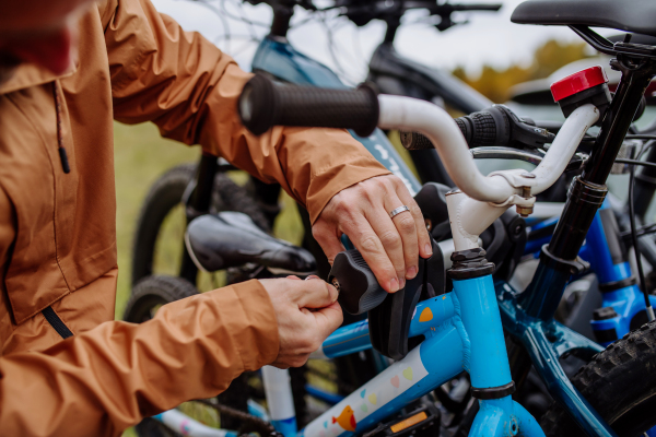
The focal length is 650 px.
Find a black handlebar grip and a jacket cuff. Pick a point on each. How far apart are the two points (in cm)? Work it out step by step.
Black handlebar grip: at (307, 107), depth ≈ 49.2 cm
Jacket cuff: at (256, 326), depth ≈ 66.2 cm
Gap in the image plane ≈ 20.1 cm
Depth gap = 66.2 - 49.2 = 17.0 cm
Straight-line distance = √(gap in the image plane² + depth gap²) = √(20.1² + 17.0²) = 26.3 cm
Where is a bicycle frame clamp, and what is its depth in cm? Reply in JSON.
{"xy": [522, 185], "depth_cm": 62.0}
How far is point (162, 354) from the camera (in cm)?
63.3
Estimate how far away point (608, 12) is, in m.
0.67
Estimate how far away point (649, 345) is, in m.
0.72
